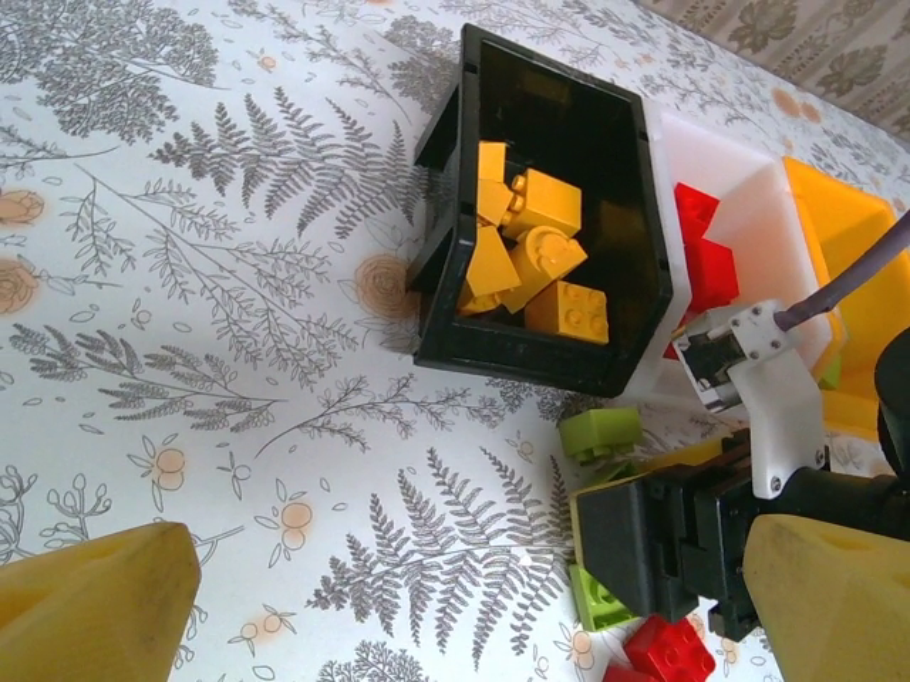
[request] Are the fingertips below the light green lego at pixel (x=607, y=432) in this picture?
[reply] Yes.
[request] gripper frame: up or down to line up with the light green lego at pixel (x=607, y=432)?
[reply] Move the gripper down.
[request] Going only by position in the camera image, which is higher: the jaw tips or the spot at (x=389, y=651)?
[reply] In the camera image, the jaw tips appear higher than the spot at (x=389, y=651).
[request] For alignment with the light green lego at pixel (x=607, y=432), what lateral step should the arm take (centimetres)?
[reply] It's 7.6 centimetres to the right.
